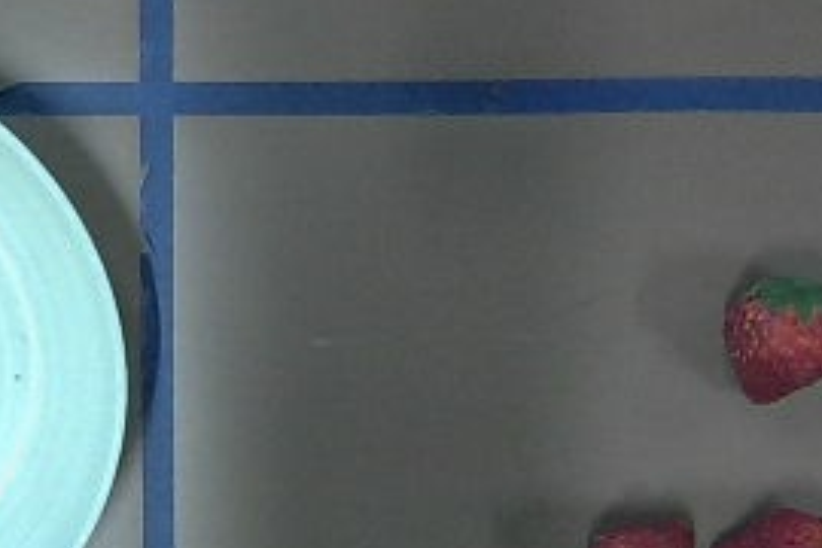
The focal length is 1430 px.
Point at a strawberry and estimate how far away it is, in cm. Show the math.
Location: (780, 324)
Edge pixels: (782, 278), (782, 397)
Span in the image = 397 − 278 = 119 px
Physical span ≈ 3.4 cm
Depth = focal length × physical span ÷ span in the image = 1430 × 3.4 ÷ 119 = 40.9 cm
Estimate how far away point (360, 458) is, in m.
0.44
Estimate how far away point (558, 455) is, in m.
0.44
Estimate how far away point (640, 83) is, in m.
0.41
